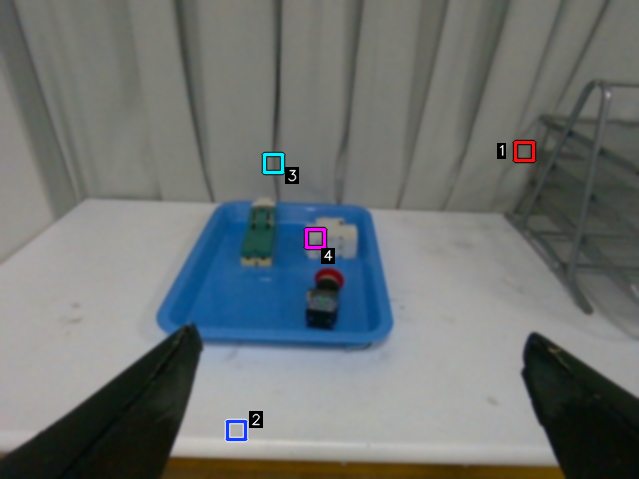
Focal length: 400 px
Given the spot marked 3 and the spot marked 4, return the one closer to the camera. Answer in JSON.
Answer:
{"estimate": "spot marked 4"}
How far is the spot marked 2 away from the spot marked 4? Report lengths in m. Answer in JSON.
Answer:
{"estimate_m": 0.302}
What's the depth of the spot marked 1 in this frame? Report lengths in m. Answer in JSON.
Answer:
{"estimate_m": 0.673}
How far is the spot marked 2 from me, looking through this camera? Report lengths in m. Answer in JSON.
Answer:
{"estimate_m": 0.361}
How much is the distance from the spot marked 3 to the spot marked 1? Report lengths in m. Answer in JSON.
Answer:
{"estimate_m": 0.431}
